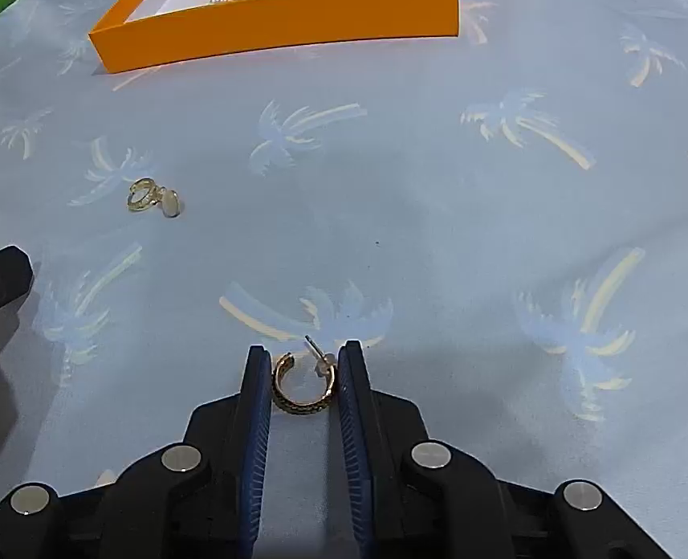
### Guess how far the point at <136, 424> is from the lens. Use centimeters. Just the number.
12.9

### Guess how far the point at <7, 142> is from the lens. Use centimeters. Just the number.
23.7

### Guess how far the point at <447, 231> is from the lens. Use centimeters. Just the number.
15.3

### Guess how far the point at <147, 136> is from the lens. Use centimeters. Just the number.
21.0

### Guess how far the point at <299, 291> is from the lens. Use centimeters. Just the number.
14.8

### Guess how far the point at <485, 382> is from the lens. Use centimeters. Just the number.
12.3

